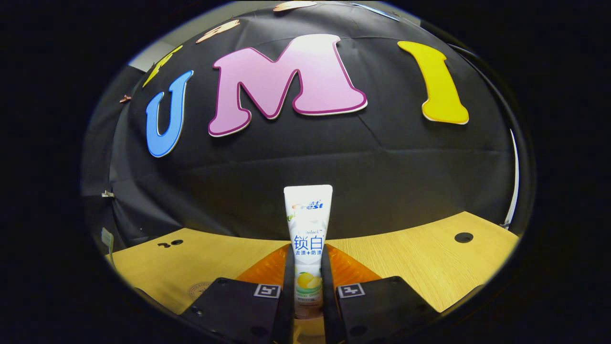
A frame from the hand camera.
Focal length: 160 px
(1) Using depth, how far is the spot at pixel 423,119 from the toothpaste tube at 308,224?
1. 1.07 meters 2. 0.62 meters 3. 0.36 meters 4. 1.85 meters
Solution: 3
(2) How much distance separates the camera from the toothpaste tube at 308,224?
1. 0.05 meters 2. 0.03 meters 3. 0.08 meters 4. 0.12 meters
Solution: 4
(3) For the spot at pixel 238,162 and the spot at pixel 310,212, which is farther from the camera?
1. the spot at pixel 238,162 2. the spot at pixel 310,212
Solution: 1
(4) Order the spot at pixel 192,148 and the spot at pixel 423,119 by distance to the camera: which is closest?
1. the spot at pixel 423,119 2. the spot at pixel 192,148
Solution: 1
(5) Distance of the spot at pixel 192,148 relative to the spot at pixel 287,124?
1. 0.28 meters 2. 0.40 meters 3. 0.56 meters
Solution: 1
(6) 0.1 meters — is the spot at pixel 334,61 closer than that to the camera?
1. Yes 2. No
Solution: 2
